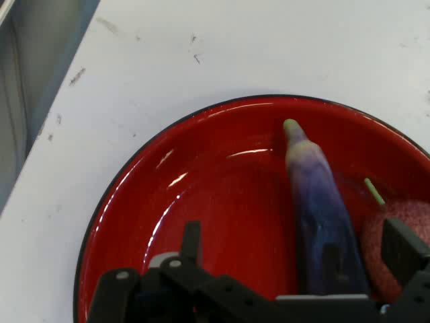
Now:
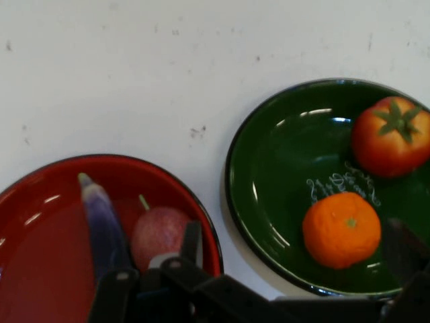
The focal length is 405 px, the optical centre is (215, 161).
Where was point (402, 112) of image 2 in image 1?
out of view
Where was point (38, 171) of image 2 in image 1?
[232, 104]
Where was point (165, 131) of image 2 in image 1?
[391, 87]
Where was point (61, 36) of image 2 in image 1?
out of view
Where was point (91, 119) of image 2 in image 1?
[286, 48]
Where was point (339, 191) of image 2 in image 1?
out of view
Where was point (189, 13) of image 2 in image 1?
out of view
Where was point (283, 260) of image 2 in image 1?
out of view
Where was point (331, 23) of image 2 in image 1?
out of view
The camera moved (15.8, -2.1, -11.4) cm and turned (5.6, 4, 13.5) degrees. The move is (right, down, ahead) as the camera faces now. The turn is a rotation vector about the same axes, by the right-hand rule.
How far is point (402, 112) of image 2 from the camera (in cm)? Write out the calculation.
Same point in image 1: out of view, so can't triangulate
Estimated depth ≈ 36.9 cm
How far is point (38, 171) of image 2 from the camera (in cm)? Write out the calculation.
Same point in image 1: (232, 104)
Lens distortion: small
With the camera's turn undone = (232, 104) rotated by (-5.6, -4, -13.5) degrees = (195, 145)
Parallax in x = 195 - 38 = 157 px
Pixels from centre = 195 - 215 = -20 px
Depth = (focal length · move right - pixels from centre · move ahead) / parallax = (405 · 15.8 - (-20) · (-11.4)) / 157 = (6399 - 228) / 157 = 6171 / 157 = 39.3 cm
